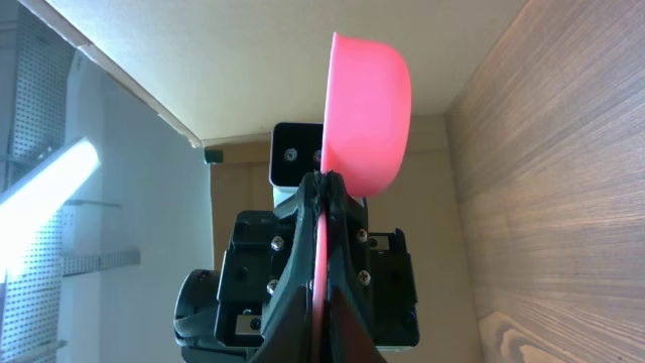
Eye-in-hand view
Question: Does the camera see the spot at pixel x=475, y=51 at a greater distance than the spot at pixel x=119, y=330? Yes or no?
Answer: No.

Question: What's the straight distance from the spot at pixel x=610, y=266 over to the spot at pixel x=583, y=44? (in cm)
Answer: 29.8 centimetres.

Question: The spot at pixel x=391, y=104 or the spot at pixel x=87, y=169: which one is nearer the camera?
Answer: The spot at pixel x=391, y=104.

Question: Is distance camera to the spot at pixel x=610, y=266 smaller than 30 centimetres? Yes or no?
Answer: No.

